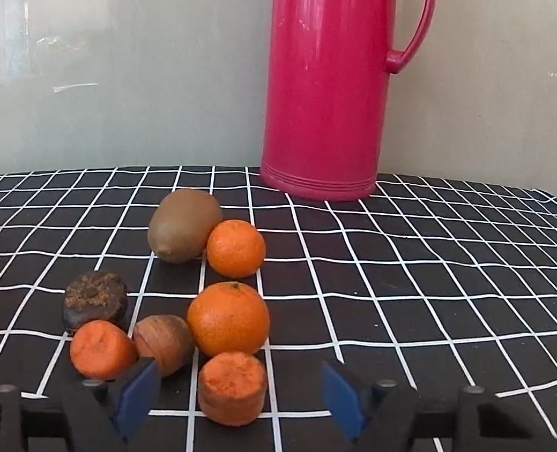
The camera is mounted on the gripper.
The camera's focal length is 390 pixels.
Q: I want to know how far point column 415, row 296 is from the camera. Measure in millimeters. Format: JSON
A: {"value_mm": 267}
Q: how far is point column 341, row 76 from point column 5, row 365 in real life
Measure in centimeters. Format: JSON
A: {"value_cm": 36.1}
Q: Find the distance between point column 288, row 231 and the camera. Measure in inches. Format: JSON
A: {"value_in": 13.3}
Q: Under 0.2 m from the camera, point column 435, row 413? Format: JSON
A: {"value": true}
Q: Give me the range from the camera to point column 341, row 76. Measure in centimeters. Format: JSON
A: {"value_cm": 36.7}
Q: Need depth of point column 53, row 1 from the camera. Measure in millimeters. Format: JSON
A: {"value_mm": 385}
